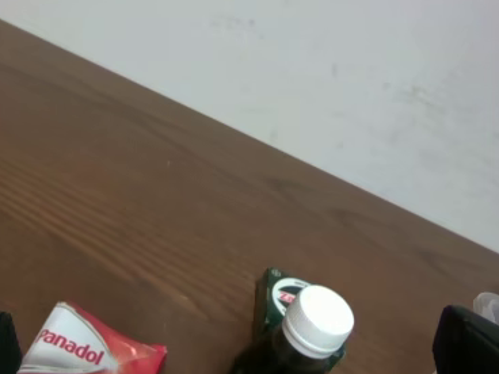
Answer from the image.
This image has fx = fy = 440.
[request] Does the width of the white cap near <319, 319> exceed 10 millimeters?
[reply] Yes
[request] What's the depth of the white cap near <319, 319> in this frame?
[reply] 0.204 meters
